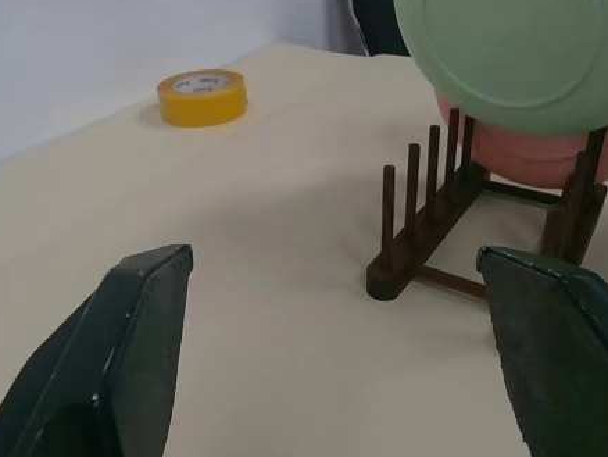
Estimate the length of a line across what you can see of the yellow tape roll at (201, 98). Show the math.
True size ≈ 10.1 cm
Endpoints: (159, 101), (247, 95)
Size in pixels = √((247 - 159)² + (101 - 95)²) = 88 px
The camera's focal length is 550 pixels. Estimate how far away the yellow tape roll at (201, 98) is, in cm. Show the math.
Depth = focal length × true size / size in pixels = 550 × 10.1 / 88 = 63.1 cm
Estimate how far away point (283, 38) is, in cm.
88.6
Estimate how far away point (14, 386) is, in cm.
6.2
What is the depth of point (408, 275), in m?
0.362
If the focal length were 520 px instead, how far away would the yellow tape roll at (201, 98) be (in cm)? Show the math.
Depth = focal length × true size / size in pixels = 520 × 10.1 / 88 = 59.7 cm
